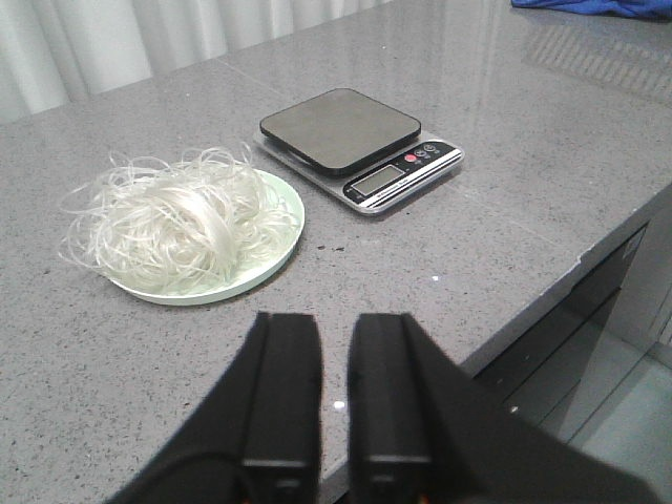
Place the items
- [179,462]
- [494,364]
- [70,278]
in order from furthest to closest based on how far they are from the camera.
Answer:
[70,278] → [494,364] → [179,462]

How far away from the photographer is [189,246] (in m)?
0.398

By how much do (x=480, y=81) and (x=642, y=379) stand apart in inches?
41.31

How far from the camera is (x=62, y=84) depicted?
725 millimetres

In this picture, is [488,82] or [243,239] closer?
[243,239]

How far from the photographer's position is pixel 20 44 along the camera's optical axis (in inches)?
25.96

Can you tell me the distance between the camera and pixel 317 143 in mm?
532

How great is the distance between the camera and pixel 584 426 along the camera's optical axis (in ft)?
4.126

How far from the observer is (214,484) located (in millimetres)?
63

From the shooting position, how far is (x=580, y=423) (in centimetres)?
124.3

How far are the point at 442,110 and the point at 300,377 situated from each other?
1.991 feet

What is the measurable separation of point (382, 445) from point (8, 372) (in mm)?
394

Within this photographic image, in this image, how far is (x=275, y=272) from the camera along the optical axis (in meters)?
0.441

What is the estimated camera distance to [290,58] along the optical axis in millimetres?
815

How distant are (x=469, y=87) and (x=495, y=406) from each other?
2.223 feet

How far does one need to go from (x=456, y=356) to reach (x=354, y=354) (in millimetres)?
286

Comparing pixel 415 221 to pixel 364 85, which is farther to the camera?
pixel 364 85

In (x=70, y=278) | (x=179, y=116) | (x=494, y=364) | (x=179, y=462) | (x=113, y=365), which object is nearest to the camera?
(x=179, y=462)

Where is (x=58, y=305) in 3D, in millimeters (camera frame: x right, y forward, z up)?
(-228, 426, -63)

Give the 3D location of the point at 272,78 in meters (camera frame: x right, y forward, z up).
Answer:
(-0.094, 0.757, 0.221)

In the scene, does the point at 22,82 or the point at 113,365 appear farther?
the point at 22,82

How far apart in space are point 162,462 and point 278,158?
19.47 inches

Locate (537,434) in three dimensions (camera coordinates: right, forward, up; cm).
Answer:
(2.7, 7.0, -2.8)
